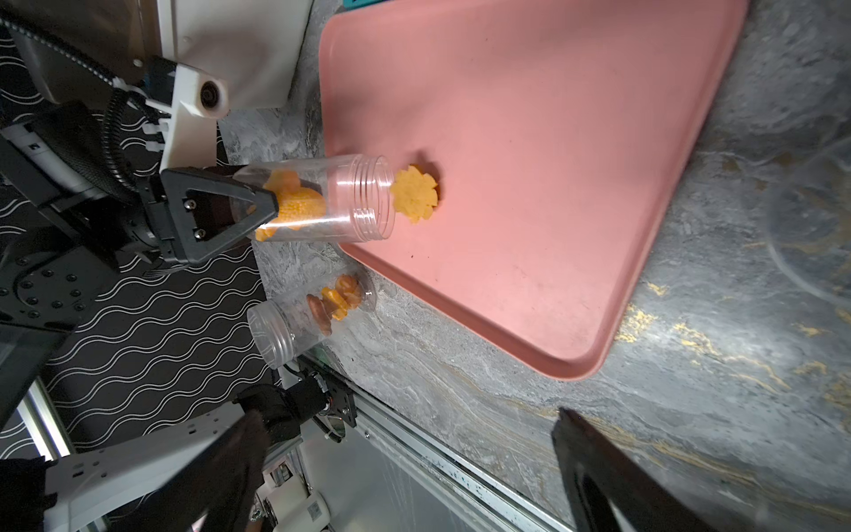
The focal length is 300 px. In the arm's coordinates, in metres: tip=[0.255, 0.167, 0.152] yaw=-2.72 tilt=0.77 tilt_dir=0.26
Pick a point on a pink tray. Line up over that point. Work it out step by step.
Pink tray: pixel (552, 161)
Going straight down, the gripper lands at: (568, 286)
Error right in the picture: about -0.021 m
Error up in the picture: about 0.072 m
Picture right, in the arm's axes = (cos(yaw), sin(yaw)) = (cos(-2.72), sin(-2.72)) = (-0.912, -0.409)
Picture up, in the arm's axes = (-sin(yaw), cos(yaw)) = (0.409, -0.912)
Move = error right * picture right + error up * picture up = -0.021 * (-0.912, -0.409) + 0.072 * (0.409, -0.912) = (0.049, -0.057) m
Goal = tip + move = (0.255, 0.167) + (0.049, -0.057) = (0.304, 0.110) m
Distance to move = sqrt(0.049^2 + (-0.057)^2) = 0.075 m
Already lined up (within 0.02 m)? 0.075 >= 0.02, so no
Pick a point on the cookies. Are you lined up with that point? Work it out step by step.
Cookies: pixel (295, 205)
Going straight down, the gripper lands at: (568, 286)
Error right in the picture: about -0.176 m
Error up in the picture: about 0.038 m
Picture right, in the arm's axes = (cos(yaw), sin(yaw)) = (cos(-2.72), sin(-2.72)) = (-0.912, -0.409)
Picture up, in the arm's axes = (-sin(yaw), cos(yaw)) = (0.409, -0.912)
Move = error right * picture right + error up * picture up = -0.176 * (-0.912, -0.409) + 0.038 * (0.409, -0.912) = (0.176, 0.037) m
Goal = tip + move = (0.255, 0.167) + (0.176, 0.037) = (0.431, 0.204) m
Distance to move = sqrt(0.176^2 + 0.037^2) = 0.180 m
Lined up (within 0.02 m)? 0.180 >= 0.02, so no
